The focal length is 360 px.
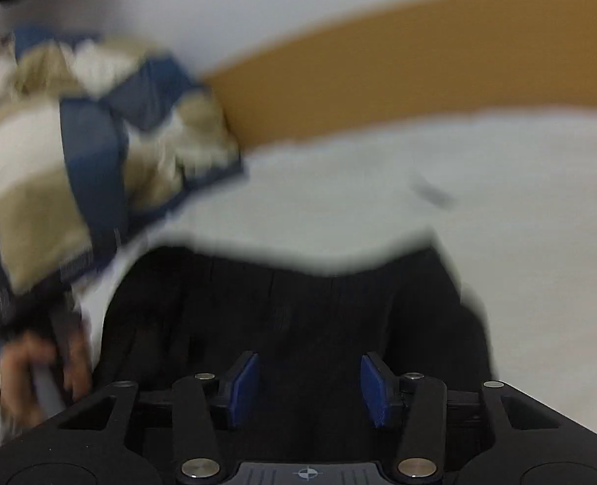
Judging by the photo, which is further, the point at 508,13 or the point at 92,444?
the point at 508,13

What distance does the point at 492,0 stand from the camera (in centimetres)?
36.0

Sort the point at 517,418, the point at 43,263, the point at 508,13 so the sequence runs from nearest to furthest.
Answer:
the point at 517,418, the point at 508,13, the point at 43,263

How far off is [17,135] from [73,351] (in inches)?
15.97

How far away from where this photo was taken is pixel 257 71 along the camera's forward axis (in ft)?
1.966

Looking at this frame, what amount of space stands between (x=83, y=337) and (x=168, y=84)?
1.740 feet

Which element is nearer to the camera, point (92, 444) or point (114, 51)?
point (92, 444)

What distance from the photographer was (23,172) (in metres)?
0.449

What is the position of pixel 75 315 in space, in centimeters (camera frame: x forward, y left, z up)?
(25.5, 17.7, -5.4)

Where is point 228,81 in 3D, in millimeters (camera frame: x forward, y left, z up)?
(639, 129, 299)

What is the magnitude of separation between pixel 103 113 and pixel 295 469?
25.44 inches

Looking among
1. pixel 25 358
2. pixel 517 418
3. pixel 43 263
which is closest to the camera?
pixel 517 418

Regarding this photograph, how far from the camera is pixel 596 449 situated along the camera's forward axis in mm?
47

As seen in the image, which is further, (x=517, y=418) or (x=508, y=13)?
(x=508, y=13)

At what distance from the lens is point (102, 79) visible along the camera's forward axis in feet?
1.810

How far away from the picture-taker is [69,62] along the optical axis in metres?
0.529

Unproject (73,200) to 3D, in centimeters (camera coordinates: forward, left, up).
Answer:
(52.1, 36.2, 7.5)

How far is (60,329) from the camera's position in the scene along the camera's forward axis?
0.241 m

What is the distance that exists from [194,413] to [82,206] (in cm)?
57.6

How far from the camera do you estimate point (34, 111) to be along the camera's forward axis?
1.462 ft

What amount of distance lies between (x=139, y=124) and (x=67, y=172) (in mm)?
161

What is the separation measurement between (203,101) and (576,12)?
0.631 m

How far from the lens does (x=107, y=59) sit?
0.570 metres
